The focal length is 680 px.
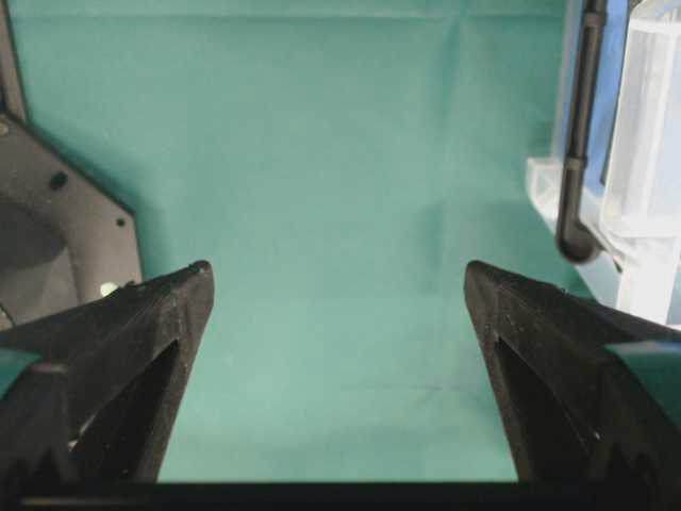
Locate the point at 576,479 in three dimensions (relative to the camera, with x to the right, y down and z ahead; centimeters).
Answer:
(4.4, 4.1, 12.1)

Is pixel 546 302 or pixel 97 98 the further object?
pixel 97 98

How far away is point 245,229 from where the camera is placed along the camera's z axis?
1.352ft

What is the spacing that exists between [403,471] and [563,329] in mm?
415

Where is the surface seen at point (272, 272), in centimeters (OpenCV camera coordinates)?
(-3.6, 1.4, 42.5)

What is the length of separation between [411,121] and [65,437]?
0.320 meters

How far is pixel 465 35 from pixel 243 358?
0.805 ft

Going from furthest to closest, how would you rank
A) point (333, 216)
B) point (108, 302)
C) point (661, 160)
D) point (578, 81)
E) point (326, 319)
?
point (326, 319), point (333, 216), point (578, 81), point (661, 160), point (108, 302)

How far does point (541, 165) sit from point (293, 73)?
14.9 cm

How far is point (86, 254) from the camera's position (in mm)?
400

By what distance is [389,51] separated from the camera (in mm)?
368

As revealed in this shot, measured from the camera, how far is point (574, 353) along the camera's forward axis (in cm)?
10.4

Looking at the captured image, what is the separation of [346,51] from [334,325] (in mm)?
174

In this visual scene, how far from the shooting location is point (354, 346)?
1.478 ft

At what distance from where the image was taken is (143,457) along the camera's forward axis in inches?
4.94

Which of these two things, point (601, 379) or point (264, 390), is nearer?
point (601, 379)

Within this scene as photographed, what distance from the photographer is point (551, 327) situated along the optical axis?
114 millimetres

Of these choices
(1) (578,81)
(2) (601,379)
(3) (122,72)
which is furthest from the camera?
(3) (122,72)

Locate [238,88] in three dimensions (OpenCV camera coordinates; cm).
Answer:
(-5.0, -8.9, 37.5)

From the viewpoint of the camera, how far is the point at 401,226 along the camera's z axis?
413mm

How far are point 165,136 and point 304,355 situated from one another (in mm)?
169

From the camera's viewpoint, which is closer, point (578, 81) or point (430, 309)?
point (578, 81)

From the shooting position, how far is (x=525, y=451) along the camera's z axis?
12.7cm
